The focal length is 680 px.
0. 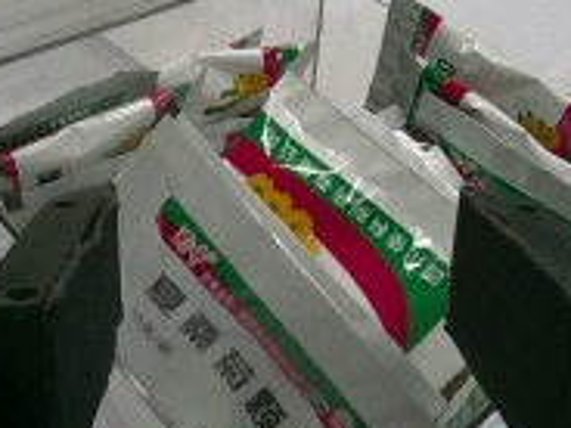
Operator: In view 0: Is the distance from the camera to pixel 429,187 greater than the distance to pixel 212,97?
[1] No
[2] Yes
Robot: [1] No
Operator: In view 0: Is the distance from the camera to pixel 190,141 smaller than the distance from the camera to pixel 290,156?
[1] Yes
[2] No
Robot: [1] Yes
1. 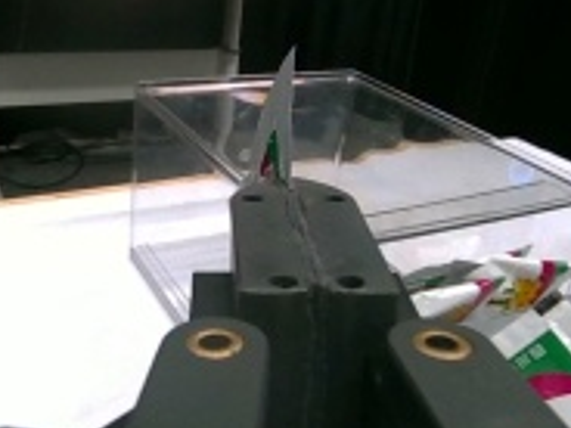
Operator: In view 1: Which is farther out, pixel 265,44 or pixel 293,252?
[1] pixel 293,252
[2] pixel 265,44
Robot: [2] pixel 265,44
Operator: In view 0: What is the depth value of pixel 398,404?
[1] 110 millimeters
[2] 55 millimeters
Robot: [1] 110 millimeters
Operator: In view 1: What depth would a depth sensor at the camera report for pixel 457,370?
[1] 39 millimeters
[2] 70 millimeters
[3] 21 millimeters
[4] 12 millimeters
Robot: [2] 70 millimeters
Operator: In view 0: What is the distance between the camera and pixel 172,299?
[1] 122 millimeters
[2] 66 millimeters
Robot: [1] 122 millimeters
